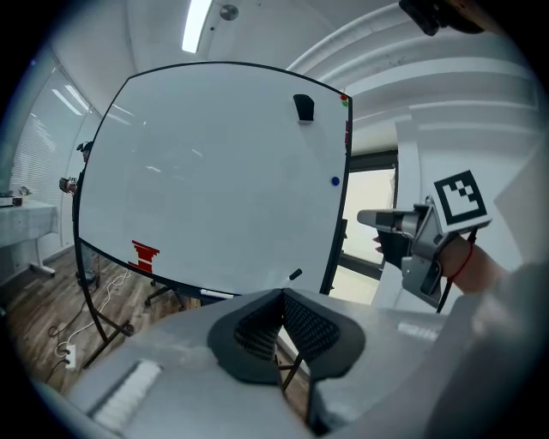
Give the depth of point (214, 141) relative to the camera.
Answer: It's roughly 33.6 cm from the lens.
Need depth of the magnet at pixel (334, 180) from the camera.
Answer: The camera is 41.4 cm from the magnet at pixel (334, 180).
